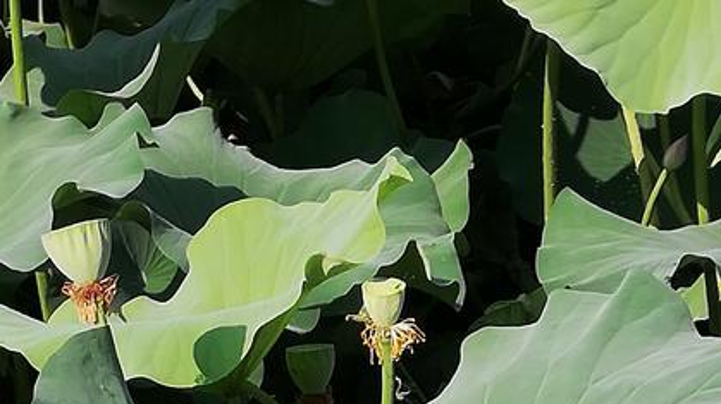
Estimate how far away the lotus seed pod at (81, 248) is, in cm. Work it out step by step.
Endpoints: (42, 245), (111, 245)
Actual size ≈ 7.1 cm
Size in the image = 111 - 42 = 69 px
Focal length ≈ 3450 px
Depth = focal length · actual size / size in the image = 3450 · 7.1 / 69 = 355.0 cm
